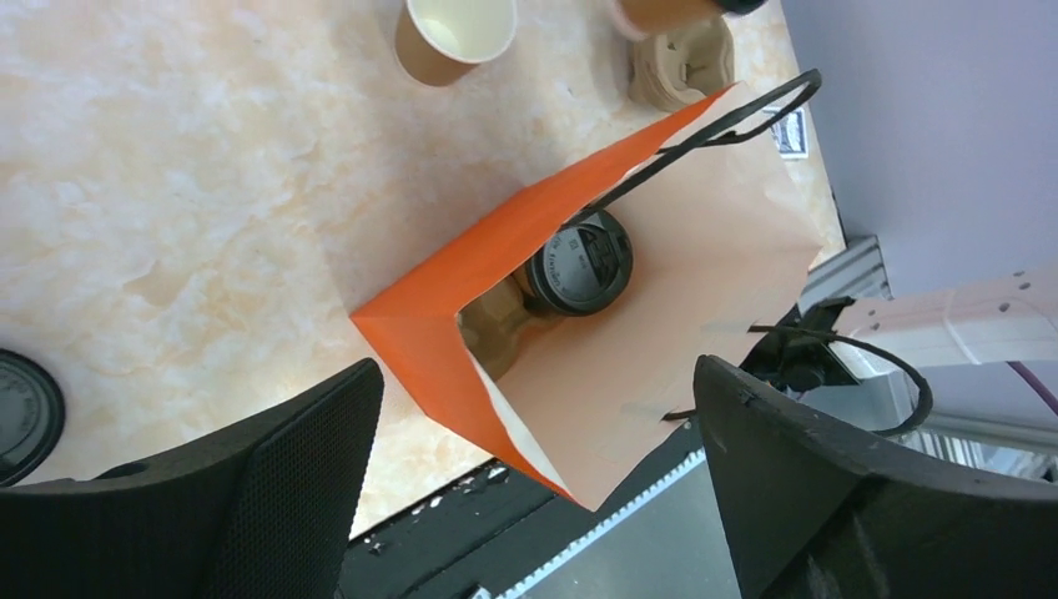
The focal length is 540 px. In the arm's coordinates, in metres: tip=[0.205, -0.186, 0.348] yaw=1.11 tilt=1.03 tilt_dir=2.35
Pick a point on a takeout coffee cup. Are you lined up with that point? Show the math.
Takeout coffee cup: at (453, 31)
Going straight down, the gripper lands at: (345, 349)
Gap right in the picture ~ 0.069 m
Gap up in the picture ~ 0.263 m
Picture right, in the arm's axes = (cos(yaw), sin(yaw)) = (cos(1.11), sin(1.11)) = (0.445, 0.896)
Picture up, in the arm's axes = (-sin(yaw), cos(yaw)) = (-0.896, 0.445)
Move = gap right * picture right + gap up * picture up = 0.069 * (0.445, 0.896) + 0.263 * (-0.896, 0.445) = (-0.205, 0.179) m
Goal = tip + move = (0.205, -0.186) + (-0.205, 0.179) = (0.000, -0.007) m
Distance to move = sqrt((-0.205)**2 + 0.179**2) = 0.272 m
Lined up (within 0.02 m)? 0.272 >= 0.02, so no
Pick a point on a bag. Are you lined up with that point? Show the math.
Bag: at (721, 233)
Going straight down, the gripper lands at: (345, 349)
Gap right in the picture ~ 0.214 m
Gap up in the picture ~ 0.080 m
Picture right, in the arm's axes = (cos(yaw), sin(yaw)) = (cos(1.11), sin(1.11)) = (0.445, 0.896)
Picture up, in the arm's axes = (-sin(yaw), cos(yaw)) = (-0.896, 0.445)
Move = gap right * picture right + gap up * picture up = 0.214 * (0.445, 0.896) + 0.080 * (-0.896, 0.445) = (0.024, 0.227) m
Goal = tip + move = (0.205, -0.186) + (0.024, 0.227) = (0.229, 0.041) m
Distance to move = sqrt(0.024**2 + 0.227**2) = 0.228 m
Lined up (within 0.02 m)? 0.228 >= 0.02, so no
